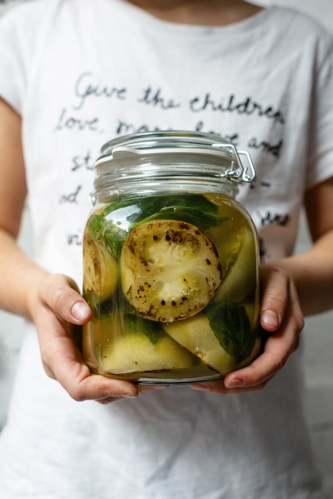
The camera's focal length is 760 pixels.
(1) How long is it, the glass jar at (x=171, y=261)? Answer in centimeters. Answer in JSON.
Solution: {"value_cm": 18.6}
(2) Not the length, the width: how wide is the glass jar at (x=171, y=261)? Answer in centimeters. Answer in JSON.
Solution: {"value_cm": 12.7}
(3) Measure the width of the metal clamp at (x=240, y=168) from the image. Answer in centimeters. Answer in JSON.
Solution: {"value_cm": 2.7}
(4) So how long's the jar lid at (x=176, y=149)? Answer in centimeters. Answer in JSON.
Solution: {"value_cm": 11.5}
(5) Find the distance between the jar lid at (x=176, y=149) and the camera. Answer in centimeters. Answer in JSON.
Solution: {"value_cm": 57.4}
